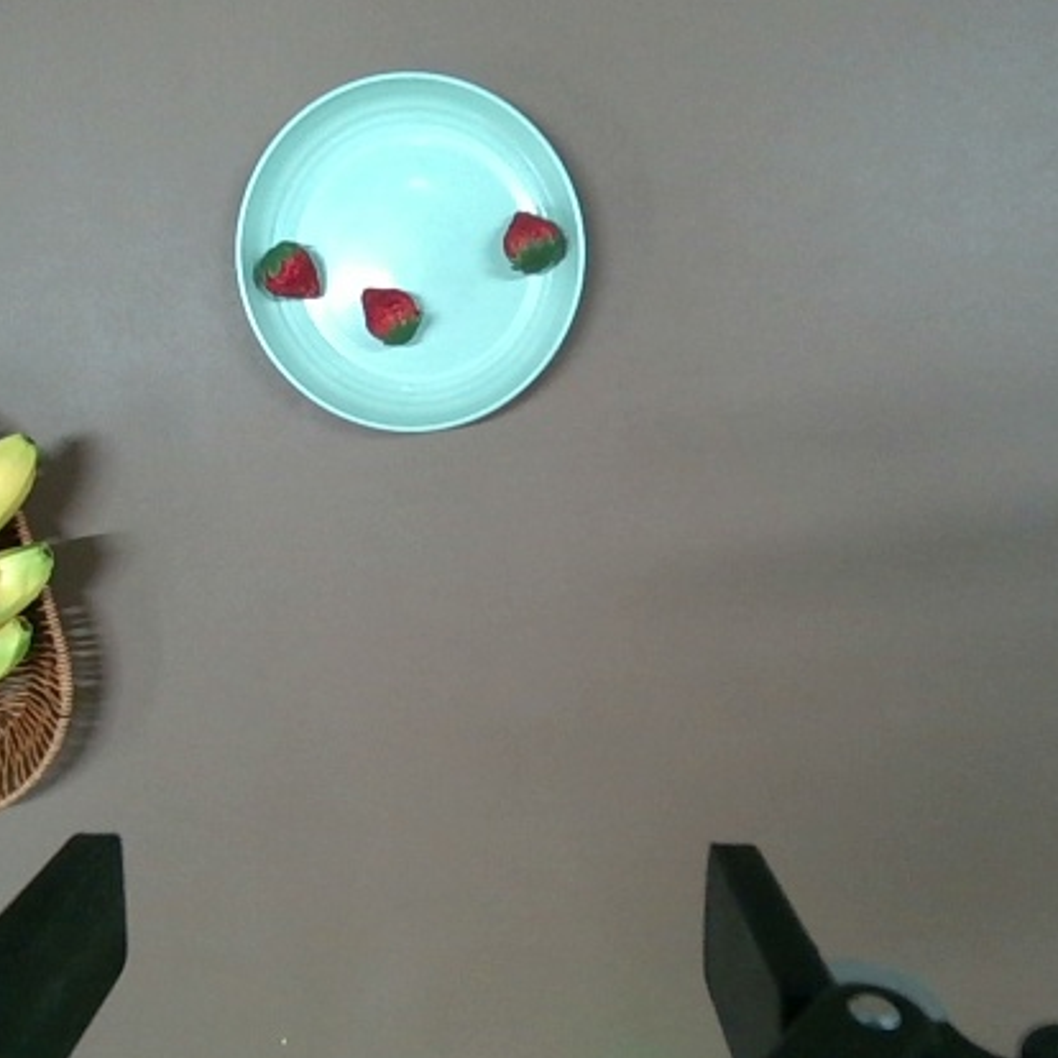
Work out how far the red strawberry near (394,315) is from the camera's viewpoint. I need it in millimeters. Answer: 560
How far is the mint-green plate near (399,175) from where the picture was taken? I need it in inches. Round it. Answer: 23
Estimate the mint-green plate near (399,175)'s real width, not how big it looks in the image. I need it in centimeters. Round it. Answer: 20
